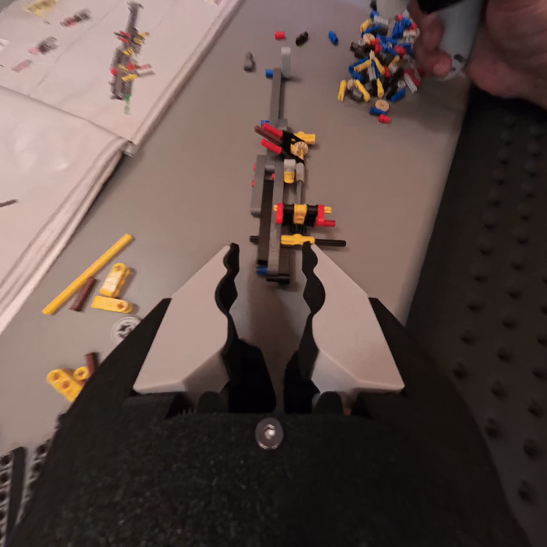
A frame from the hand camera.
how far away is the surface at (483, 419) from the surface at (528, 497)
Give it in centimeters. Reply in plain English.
The distance from the surface at (528, 497) to the surface at (483, 419) is 3.8 cm.
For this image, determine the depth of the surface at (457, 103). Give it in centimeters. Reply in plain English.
The surface at (457, 103) appears at a camera distance of 23.0 cm.
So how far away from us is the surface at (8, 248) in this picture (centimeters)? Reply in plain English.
Along the camera's viewing axis, the surface at (8, 248) is 15.9 cm out.
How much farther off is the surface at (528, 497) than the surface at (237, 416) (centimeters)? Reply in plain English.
The difference in camera distance, the surface at (528, 497) minus the surface at (237, 416), is 6.6 cm.
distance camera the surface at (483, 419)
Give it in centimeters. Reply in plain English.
The distance between the lens and the surface at (483, 419) is 12.8 cm.
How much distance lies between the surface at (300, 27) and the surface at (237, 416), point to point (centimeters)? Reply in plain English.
The estimated distance from the surface at (237, 416) to the surface at (300, 27) is 36.0 cm.
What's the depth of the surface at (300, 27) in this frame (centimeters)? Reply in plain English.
The image puts the surface at (300, 27) at a depth of 24.9 cm.
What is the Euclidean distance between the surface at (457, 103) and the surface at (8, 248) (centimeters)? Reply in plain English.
A string stretched from the surface at (457, 103) to the surface at (8, 248) would measure 40.5 cm.
